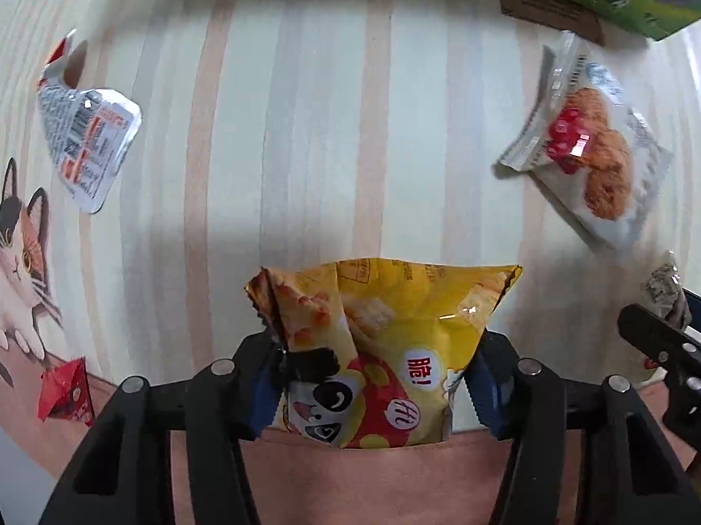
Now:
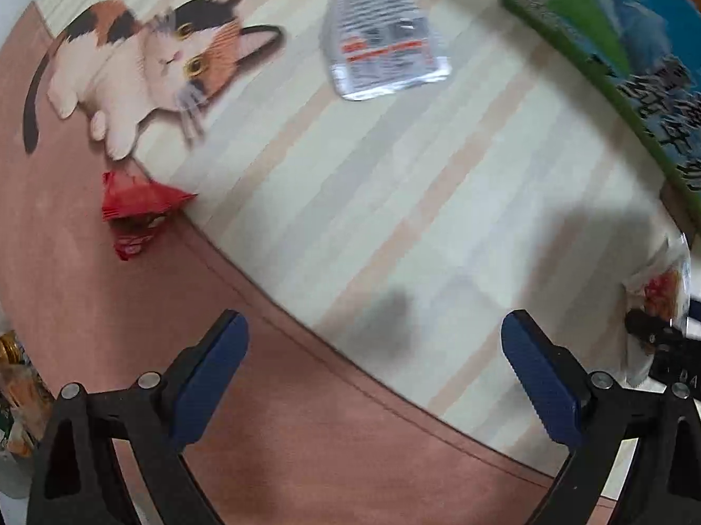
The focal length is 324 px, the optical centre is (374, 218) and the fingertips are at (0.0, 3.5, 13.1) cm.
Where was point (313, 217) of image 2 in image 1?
[137, 323]
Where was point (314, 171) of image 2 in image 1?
[110, 294]
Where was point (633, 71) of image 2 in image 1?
out of view
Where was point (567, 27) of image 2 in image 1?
out of view
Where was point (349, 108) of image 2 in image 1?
[101, 219]
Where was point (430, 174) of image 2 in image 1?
[177, 223]
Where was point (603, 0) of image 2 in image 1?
out of view
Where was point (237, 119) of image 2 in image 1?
[63, 285]
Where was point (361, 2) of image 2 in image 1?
[48, 129]
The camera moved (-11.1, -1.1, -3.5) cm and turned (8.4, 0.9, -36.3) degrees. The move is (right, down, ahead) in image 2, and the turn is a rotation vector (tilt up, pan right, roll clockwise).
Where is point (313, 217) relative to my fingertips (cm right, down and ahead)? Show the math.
In image 1: (137, 323)
Lens distortion: too large to triangulate
Depth by eye: about 15.6 cm
Right of the camera = (x - centre x) * depth / focal length = (313 - 374) * 15.6 / 324 = -2.9 cm
Down from the camera = (y - centre y) * depth / focal length = (217 - 218) * 15.6 / 324 = 0.0 cm
From the fingertips = (right, down, depth) - fingertips = (-2.9, 0.0, 15.6) - (0.0, 3.5, 13.1) = (-2.9, -3.5, 2.5) cm
Is that point where the fingertips would close? no
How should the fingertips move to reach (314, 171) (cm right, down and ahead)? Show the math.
In image 1: (110, 294)
Lens distortion: too large to triangulate
Depth by eye: about 15.8 cm
Right of the camera = (x - centre x) * depth / focal length = (314 - 374) * 15.8 / 324 = -2.9 cm
Down from the camera = (y - centre y) * depth / focal length = (171 - 218) * 15.8 / 324 = -2.3 cm
From the fingertips = (right, down, depth) - fingertips = (-2.9, -2.3, 15.8) - (0.0, 3.5, 13.1) = (-2.9, -5.8, 2.7) cm
Is that point where the fingertips would close? no
